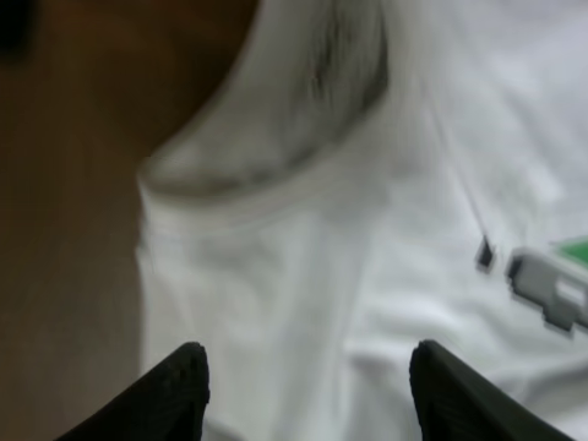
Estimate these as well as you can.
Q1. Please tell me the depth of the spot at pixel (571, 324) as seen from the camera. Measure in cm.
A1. 20.2 cm.

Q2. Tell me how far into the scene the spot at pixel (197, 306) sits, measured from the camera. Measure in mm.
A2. 173 mm.

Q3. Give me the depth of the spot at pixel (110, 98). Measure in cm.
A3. 15.9 cm.

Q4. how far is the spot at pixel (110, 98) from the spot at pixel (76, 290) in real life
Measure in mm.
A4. 79 mm.

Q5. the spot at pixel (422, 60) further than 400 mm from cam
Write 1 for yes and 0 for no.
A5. 0

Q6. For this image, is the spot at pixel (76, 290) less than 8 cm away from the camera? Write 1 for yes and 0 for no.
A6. 0

